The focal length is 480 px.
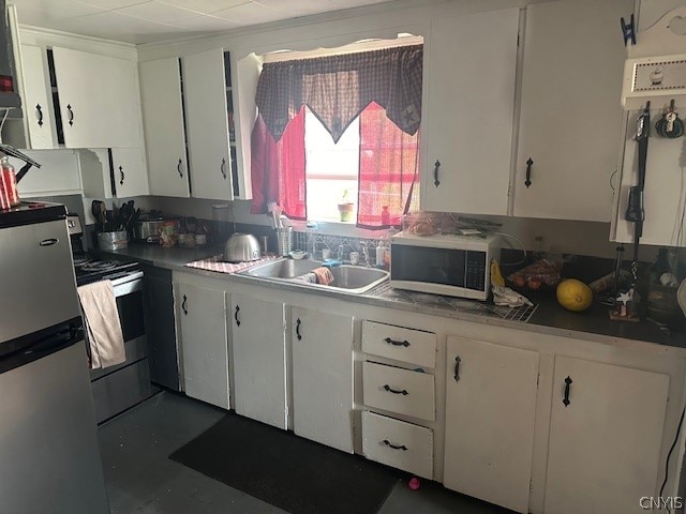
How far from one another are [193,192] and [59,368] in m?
1.58

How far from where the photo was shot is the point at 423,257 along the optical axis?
2229 millimetres

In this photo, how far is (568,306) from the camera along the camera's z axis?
198cm

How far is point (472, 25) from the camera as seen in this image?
81.1 inches

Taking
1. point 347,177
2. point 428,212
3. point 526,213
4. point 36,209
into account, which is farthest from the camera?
point 347,177

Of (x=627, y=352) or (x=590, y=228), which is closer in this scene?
(x=627, y=352)

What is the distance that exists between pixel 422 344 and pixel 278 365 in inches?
33.7

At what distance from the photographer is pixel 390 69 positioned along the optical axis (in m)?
2.53

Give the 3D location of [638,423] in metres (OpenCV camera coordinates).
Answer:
(1.07, 0.60, 1.76)

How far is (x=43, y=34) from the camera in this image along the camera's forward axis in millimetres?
2736

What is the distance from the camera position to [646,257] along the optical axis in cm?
211

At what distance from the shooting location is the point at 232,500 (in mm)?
2205

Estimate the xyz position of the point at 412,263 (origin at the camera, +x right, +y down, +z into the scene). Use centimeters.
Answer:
(32, 3, 226)

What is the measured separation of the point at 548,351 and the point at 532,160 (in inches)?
31.3

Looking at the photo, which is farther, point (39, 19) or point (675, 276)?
point (39, 19)

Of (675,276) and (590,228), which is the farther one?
(590,228)

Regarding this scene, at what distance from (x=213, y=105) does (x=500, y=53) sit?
171 centimetres

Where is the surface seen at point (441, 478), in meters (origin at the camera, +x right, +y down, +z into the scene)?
(0.45, 1.01, 2.22)

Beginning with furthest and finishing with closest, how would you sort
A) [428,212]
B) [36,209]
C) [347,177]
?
[347,177] > [428,212] > [36,209]

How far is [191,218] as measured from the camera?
3.55 meters

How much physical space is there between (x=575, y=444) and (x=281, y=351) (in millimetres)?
1417

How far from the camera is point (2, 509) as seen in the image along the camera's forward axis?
1710 millimetres

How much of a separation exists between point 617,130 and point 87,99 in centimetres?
287
